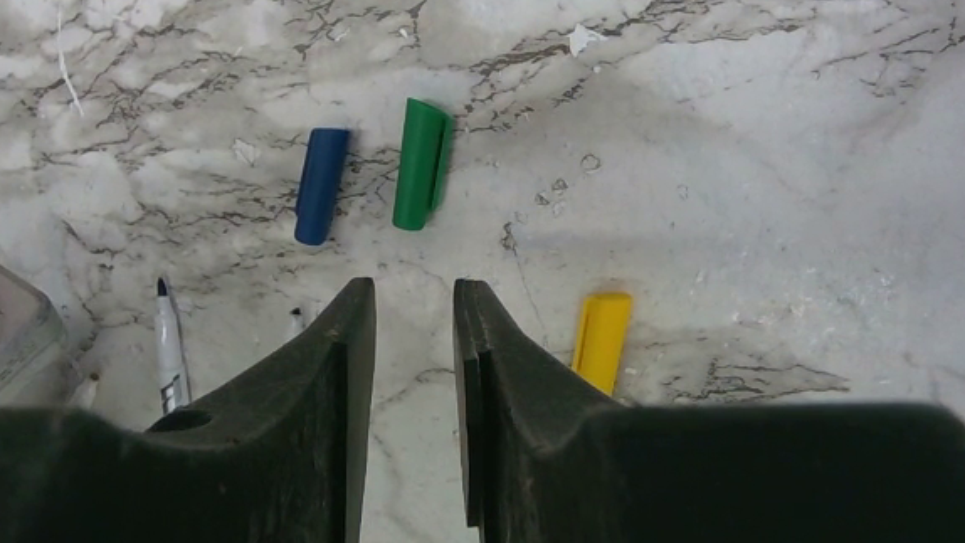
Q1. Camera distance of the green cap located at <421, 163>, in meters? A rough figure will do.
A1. 0.21 m

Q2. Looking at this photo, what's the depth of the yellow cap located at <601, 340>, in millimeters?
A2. 204 mm

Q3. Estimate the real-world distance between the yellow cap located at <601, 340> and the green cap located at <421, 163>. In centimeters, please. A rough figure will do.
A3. 8 cm

